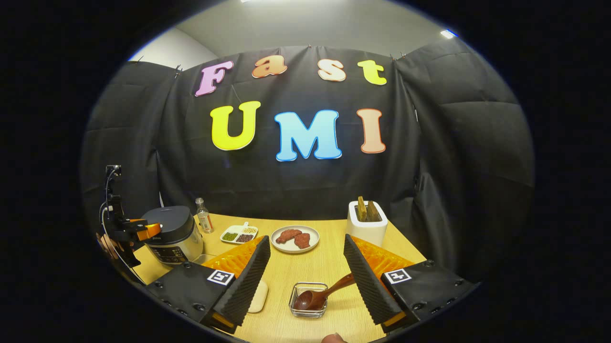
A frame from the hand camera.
Q1. Between the surface at column 325, row 267 and the surface at column 278, row 75, which is at greater depth?
A1. the surface at column 278, row 75

Q2. Camera-to-surface at column 280, row 178 range? Round it.
A2. 0.88 m

Q3. How much farther than the surface at column 371, row 279 is the surface at column 327, row 246 from the camera? Round it.
A3. 0.45 m

